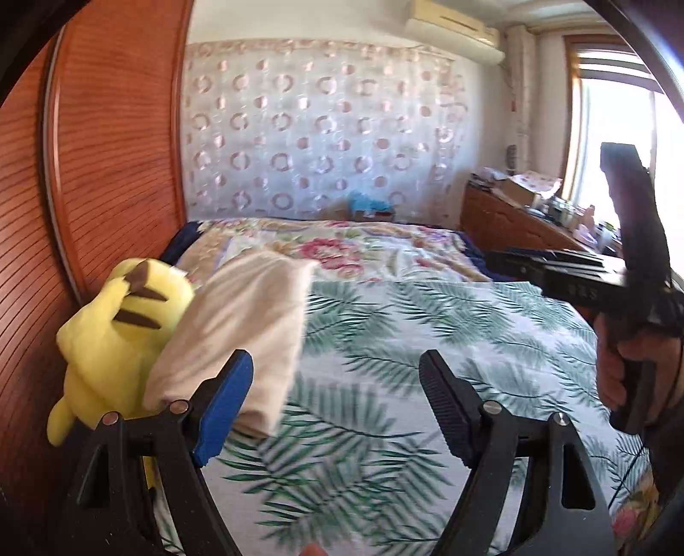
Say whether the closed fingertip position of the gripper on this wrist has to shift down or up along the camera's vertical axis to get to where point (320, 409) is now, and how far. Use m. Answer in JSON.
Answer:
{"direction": "down", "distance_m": 0.079}

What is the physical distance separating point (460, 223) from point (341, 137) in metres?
1.314

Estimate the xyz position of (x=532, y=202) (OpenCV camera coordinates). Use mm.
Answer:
(1364, -588, 1378)

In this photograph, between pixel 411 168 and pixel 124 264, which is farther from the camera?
pixel 411 168

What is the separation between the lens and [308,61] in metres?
1.397

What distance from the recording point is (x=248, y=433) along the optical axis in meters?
0.201

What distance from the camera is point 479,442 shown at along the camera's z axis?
61mm

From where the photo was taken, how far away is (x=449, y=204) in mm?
2112

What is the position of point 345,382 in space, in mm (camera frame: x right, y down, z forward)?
(11, 97, 258)

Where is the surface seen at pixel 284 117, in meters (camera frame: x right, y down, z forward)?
(-0.365, -1.243, 1.619)

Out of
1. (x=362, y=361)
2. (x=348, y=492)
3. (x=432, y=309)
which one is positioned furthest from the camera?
(x=432, y=309)

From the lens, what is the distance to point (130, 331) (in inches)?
13.74

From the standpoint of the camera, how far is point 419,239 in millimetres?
1302

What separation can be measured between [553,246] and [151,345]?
188.2 centimetres

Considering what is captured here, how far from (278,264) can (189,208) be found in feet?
6.481

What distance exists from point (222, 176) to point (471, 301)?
6.497ft

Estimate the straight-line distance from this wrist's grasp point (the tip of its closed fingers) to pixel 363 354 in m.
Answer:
0.172

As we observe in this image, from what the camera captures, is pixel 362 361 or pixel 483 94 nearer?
pixel 362 361

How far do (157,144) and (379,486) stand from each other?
1143mm

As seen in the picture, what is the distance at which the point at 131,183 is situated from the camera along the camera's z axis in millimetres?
618

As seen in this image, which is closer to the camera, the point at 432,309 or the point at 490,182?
the point at 432,309

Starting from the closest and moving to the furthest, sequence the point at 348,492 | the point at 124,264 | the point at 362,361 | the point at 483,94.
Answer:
the point at 348,492
the point at 362,361
the point at 124,264
the point at 483,94

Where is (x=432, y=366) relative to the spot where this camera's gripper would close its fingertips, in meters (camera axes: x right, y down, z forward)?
(0.039, -0.003, -0.032)

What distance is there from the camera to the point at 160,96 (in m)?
0.632

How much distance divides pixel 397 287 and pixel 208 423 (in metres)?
0.375

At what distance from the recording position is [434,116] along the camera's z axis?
1685 mm

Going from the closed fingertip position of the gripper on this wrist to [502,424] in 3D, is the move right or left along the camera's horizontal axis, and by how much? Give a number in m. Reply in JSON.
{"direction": "right", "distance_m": 0.051}
